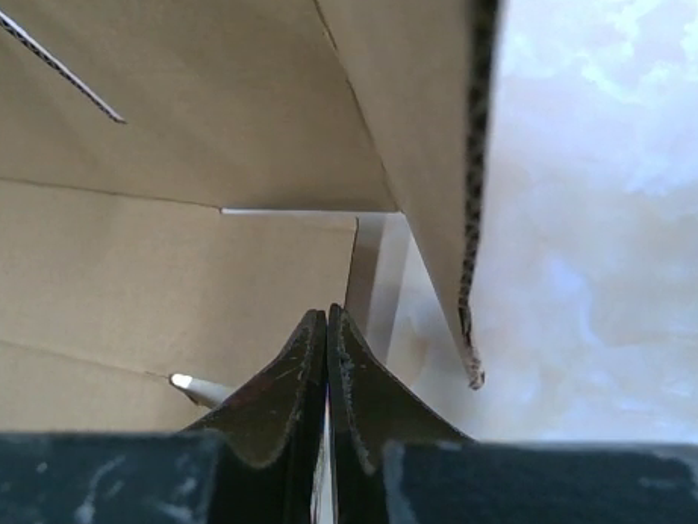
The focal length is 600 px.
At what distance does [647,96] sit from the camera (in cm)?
18.2

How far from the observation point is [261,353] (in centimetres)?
19.0

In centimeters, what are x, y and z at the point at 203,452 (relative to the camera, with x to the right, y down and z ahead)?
(-0.8, 1.1, 3.4)

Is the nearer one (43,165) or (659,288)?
(659,288)

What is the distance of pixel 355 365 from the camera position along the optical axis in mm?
106

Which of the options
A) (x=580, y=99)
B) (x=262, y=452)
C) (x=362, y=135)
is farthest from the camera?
(x=580, y=99)

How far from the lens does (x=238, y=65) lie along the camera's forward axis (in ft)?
0.401

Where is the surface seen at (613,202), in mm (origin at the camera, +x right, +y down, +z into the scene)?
(79, -18, 177)

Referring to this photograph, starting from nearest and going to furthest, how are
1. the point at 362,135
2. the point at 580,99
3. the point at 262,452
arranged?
the point at 262,452 < the point at 362,135 < the point at 580,99

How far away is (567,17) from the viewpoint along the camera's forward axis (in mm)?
194

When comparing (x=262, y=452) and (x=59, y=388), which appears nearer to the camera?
(x=262, y=452)

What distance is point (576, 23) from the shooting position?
0.193 m

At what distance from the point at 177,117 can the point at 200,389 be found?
89 millimetres

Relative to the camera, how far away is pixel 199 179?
7.33 inches

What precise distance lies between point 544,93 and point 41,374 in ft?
0.641

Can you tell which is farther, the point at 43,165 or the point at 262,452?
the point at 43,165

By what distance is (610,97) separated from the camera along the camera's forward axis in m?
0.185

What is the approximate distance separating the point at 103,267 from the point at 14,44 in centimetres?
9.8

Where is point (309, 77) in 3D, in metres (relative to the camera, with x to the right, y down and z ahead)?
(-0.008, -0.039, 0.123)

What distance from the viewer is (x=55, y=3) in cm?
11.2

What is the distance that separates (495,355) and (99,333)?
5.24 inches
